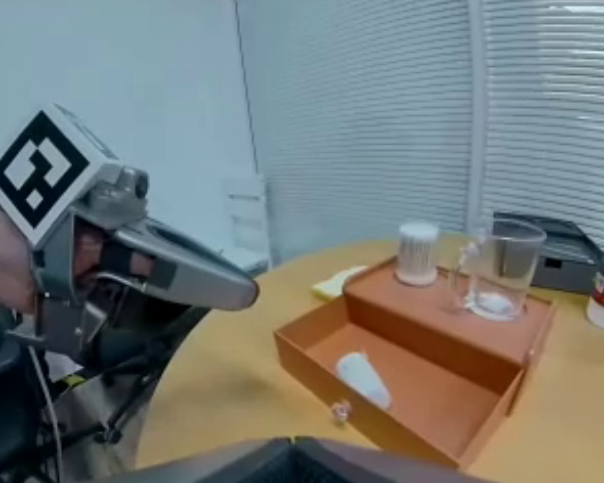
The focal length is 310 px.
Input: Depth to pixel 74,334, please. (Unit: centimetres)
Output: approx. 17.8 centimetres
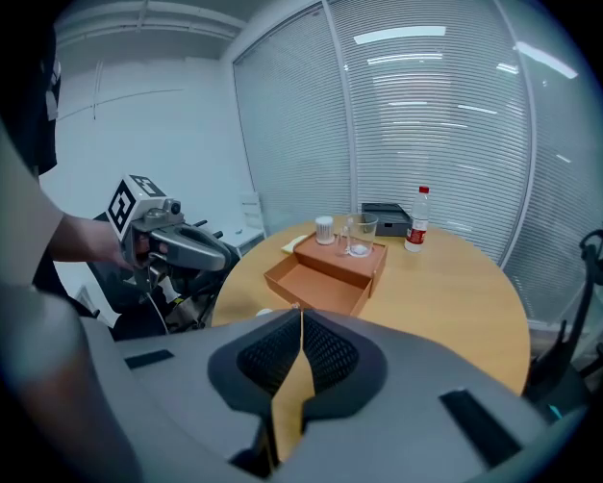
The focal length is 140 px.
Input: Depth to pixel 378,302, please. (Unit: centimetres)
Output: approx. 30.5 centimetres
